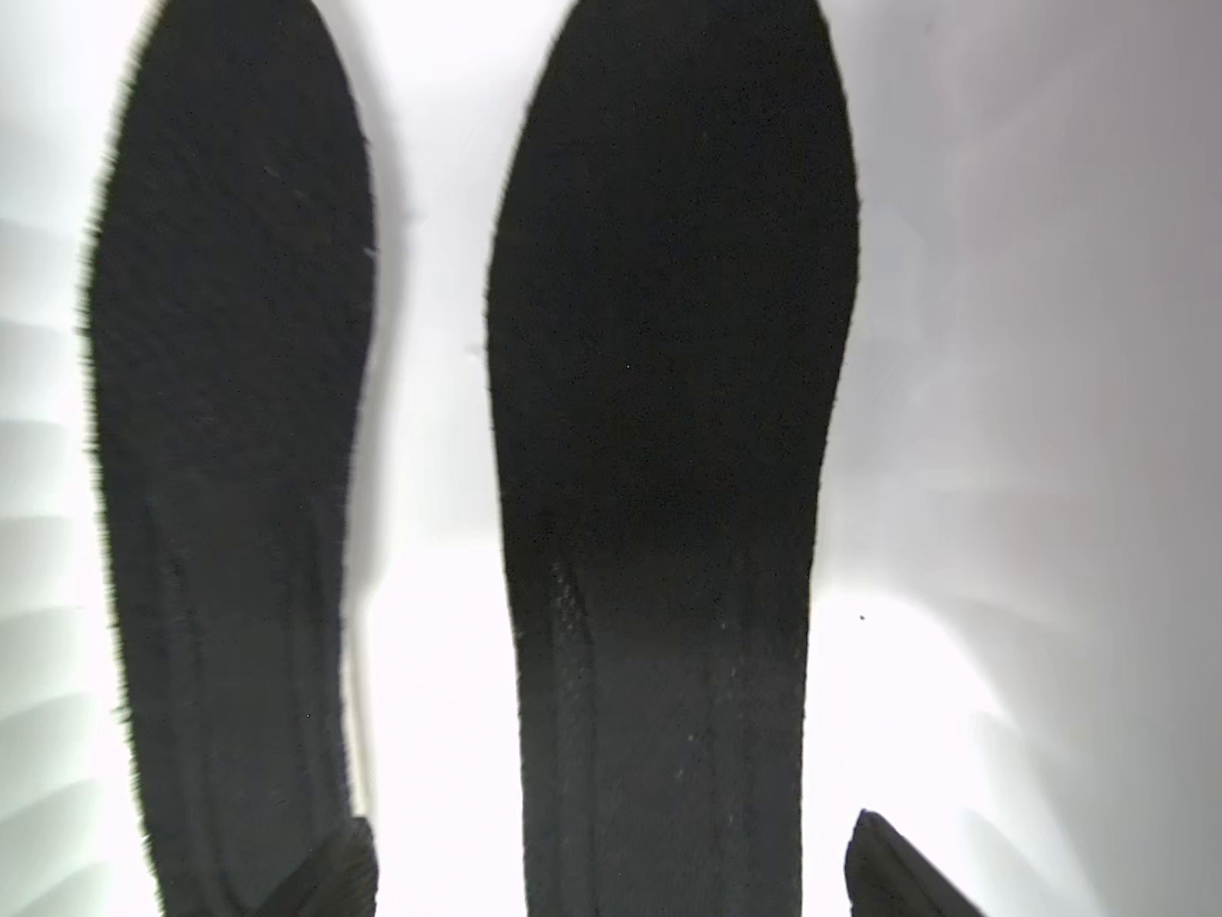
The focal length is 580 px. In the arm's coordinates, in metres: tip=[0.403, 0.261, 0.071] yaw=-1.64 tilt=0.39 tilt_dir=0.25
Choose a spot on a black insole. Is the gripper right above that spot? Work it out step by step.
Black insole: pixel (233, 257)
Where the gripper would land: (627, 740)
Gap right in the picture: about -0.088 m
Gap up in the picture: about 0.099 m
Picture right, in the arm's axes = (cos(yaw), sin(yaw)) = (cos(-1.64), sin(-1.64)) = (-0.069, -0.998)
Picture up, in the arm's axes = (-sin(yaw), cos(yaw)) = (0.998, -0.069)
Move = gap right * picture right + gap up * picture up = -0.088 * (-0.069, -0.998) + 0.099 * (0.998, -0.069) = (0.105, 0.081) m
Goal = tip + move = (0.403, 0.261) + (0.105, 0.081) = (0.508, 0.342) m
Length of the move = sqrt(0.105^2 + 0.081^2) = 0.133 m
Lined up (within 0.02 m)? 0.133 >= 0.02, so no
